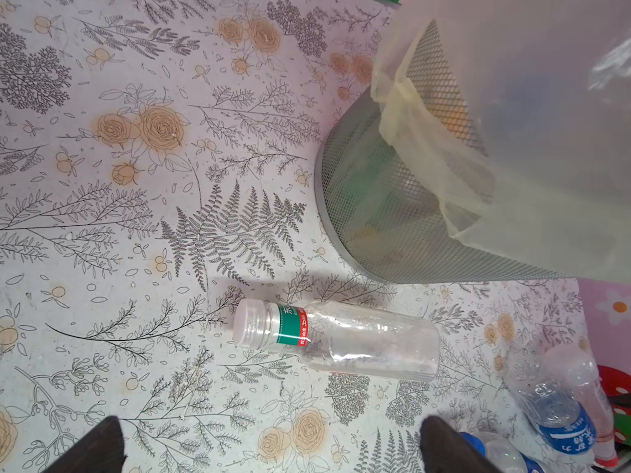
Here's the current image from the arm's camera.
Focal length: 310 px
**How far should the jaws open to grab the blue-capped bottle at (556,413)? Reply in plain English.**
The span of the blue-capped bottle at (556,413) from edge to edge is 2.4 inches.

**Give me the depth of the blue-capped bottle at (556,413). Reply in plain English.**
The range from the camera to the blue-capped bottle at (556,413) is 15.4 inches.

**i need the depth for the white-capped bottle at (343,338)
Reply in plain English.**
In camera coordinates, the white-capped bottle at (343,338) has a depth of 10.4 inches.

